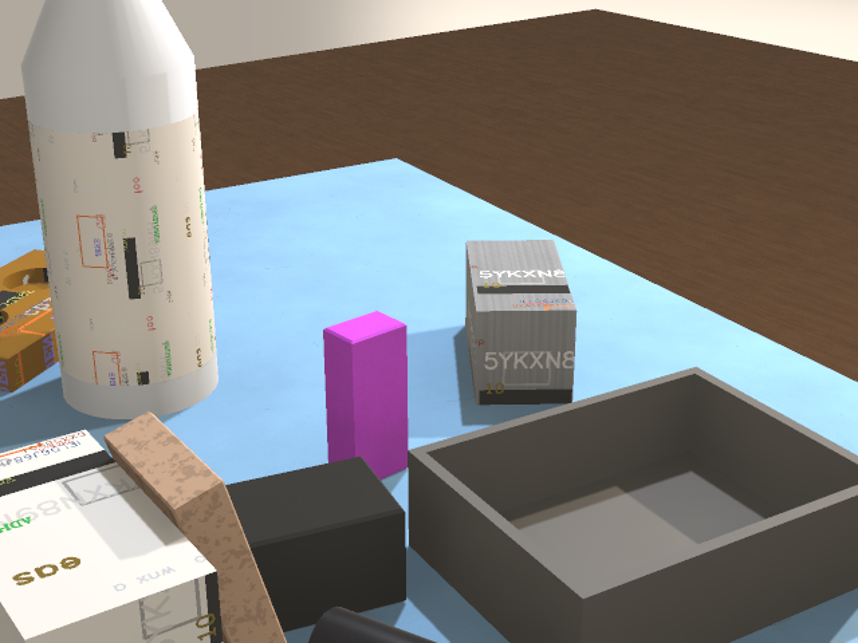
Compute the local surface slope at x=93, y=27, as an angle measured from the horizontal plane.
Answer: approximately 64 deg
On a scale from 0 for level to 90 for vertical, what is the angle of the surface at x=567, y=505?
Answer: approximately 0 deg
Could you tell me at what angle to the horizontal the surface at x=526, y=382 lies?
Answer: approximately 90 deg
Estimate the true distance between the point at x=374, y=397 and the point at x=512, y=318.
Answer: approximately 8 centimetres
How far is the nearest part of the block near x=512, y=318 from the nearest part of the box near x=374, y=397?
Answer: approximately 5 centimetres
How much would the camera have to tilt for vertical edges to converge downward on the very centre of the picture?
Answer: approximately 66 deg
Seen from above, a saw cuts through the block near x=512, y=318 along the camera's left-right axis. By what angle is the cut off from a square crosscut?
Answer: approximately 1 deg
